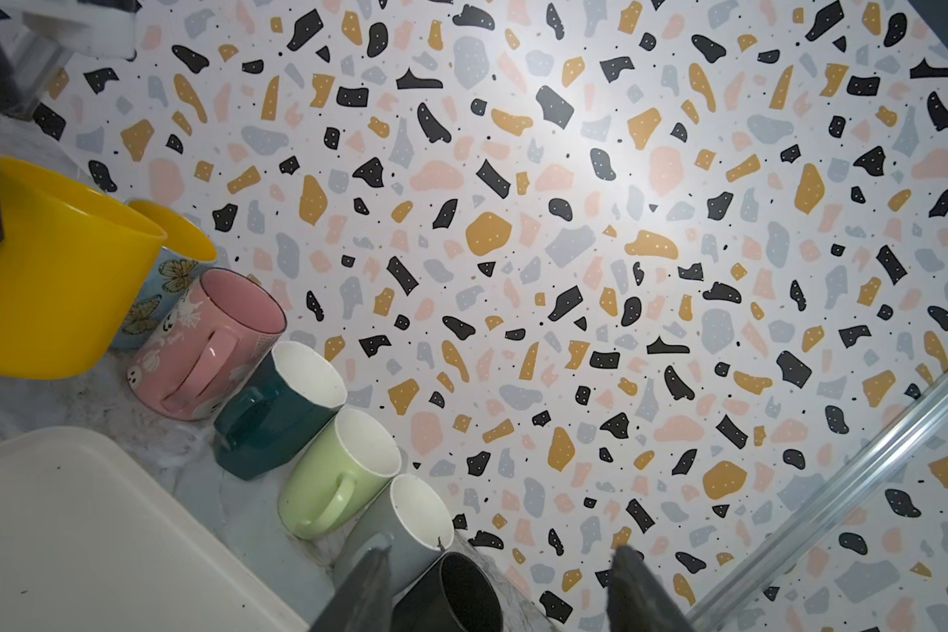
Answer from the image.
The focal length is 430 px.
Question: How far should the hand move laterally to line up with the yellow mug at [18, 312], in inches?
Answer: left by 9.7 inches

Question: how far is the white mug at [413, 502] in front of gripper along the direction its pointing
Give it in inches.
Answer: 10.1 inches

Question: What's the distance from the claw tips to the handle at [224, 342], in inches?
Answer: 14.0 inches

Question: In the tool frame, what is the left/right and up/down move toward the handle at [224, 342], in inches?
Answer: left by 8.9 inches and down by 3.6 inches

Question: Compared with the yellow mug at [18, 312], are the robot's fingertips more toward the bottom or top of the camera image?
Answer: bottom

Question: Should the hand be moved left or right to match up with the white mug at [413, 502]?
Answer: left

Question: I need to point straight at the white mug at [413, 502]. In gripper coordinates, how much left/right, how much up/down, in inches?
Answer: left by 3.3 inches and down by 10.5 inches

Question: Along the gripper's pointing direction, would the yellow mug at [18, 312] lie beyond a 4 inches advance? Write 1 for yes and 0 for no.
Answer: 1

